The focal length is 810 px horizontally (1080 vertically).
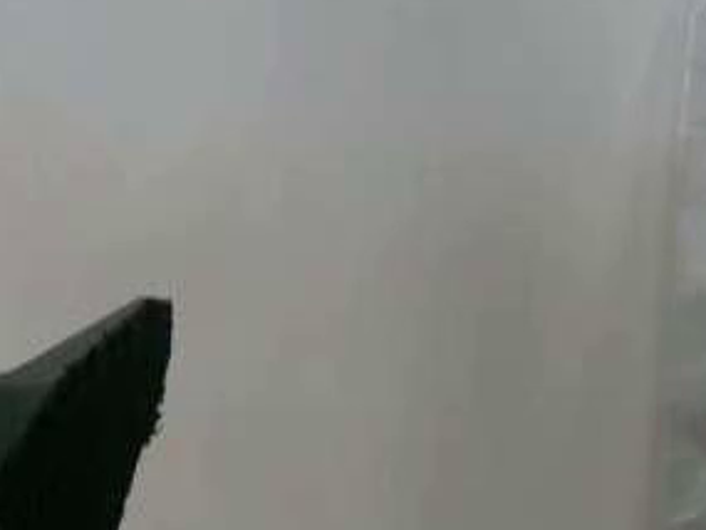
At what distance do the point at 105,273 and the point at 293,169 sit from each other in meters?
0.152

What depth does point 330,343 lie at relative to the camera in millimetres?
562

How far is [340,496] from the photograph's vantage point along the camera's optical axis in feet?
1.922

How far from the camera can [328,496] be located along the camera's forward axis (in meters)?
0.588

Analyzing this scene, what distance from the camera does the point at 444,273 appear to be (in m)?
0.536

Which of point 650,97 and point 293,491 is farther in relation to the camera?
point 293,491

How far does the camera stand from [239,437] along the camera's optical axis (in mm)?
591

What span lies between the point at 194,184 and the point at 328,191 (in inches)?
3.64

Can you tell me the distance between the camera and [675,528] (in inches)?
18.31

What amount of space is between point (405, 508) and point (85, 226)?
271mm

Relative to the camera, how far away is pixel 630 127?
0.494 metres

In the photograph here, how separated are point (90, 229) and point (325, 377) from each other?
18.2 centimetres

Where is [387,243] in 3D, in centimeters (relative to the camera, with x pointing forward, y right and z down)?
(53.9, 2.5, -1.0)

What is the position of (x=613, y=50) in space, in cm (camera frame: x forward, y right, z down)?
(48.6, 16.1, -9.9)

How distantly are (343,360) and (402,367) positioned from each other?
0.042 metres

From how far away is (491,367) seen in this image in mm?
543

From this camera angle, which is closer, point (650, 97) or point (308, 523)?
point (650, 97)

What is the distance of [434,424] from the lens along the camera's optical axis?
56.0 cm

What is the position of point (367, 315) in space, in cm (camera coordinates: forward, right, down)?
(55.3, 1.2, 2.6)

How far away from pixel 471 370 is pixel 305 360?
11.7 centimetres
